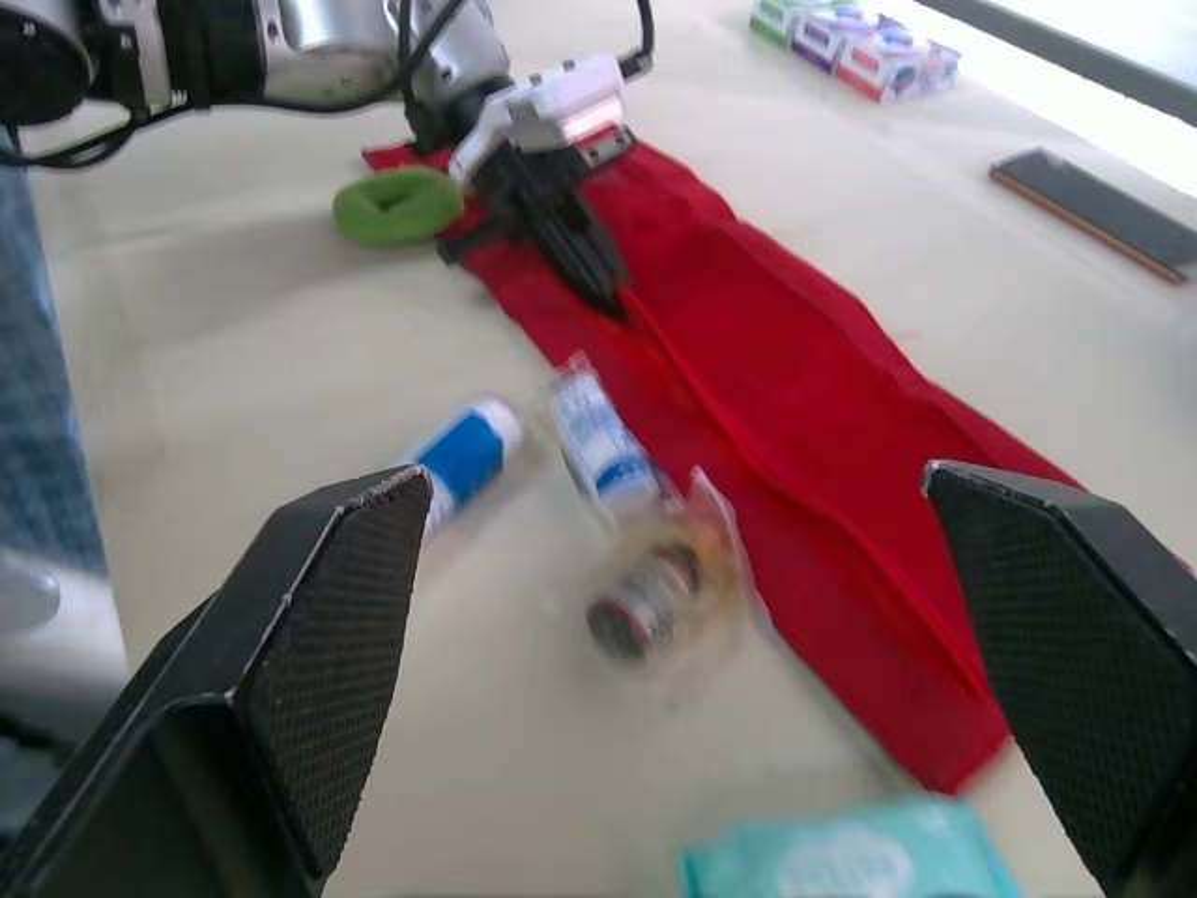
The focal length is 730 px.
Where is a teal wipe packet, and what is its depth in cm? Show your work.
Location: (851, 870)
Edge pixels: (694, 847), (995, 847)
Size in pixels = 995 - 694 = 301 px
Real size: about 9.2 cm
Depth = focal length * real size / size in pixels = 730 * 9.2 / 301 = 22.3 cm
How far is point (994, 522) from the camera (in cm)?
8.6
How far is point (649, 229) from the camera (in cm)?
43.6
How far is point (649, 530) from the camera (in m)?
0.301
